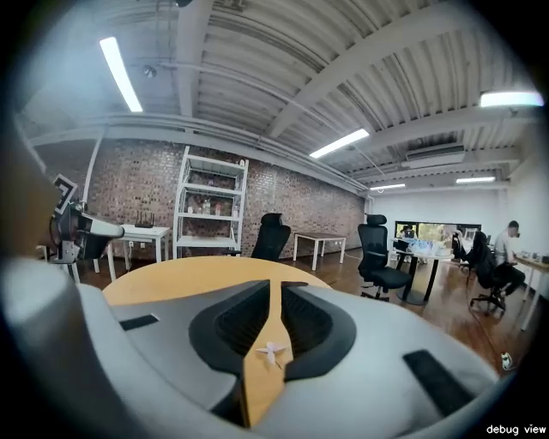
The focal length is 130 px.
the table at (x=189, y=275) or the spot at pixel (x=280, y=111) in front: The table at (x=189, y=275).
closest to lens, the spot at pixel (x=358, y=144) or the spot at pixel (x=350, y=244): The spot at pixel (x=358, y=144).
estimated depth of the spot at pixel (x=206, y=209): 173 centimeters.
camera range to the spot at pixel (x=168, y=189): 181 centimeters.
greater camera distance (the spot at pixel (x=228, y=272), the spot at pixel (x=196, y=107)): The spot at pixel (x=196, y=107).
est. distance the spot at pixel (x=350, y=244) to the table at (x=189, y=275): 485 centimeters.
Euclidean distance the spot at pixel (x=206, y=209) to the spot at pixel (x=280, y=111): 197 centimeters.
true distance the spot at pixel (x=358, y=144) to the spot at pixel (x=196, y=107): 303 centimeters.
